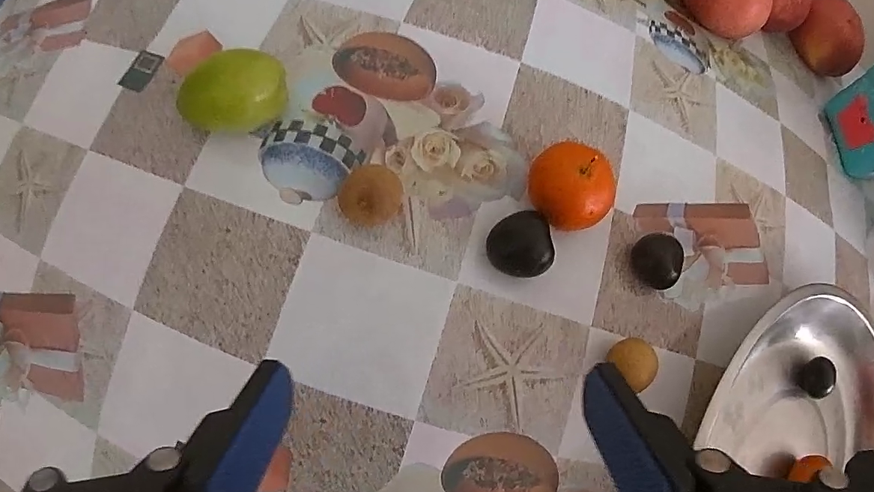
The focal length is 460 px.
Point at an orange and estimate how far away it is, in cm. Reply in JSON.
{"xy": [573, 184], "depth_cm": 18.5}
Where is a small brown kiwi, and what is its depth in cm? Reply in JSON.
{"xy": [369, 198], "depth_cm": 18.2}
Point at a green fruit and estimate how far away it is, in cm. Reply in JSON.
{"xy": [236, 90], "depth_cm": 17.3}
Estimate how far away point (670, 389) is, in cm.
20.1
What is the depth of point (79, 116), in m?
0.190
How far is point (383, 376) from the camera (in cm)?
18.4
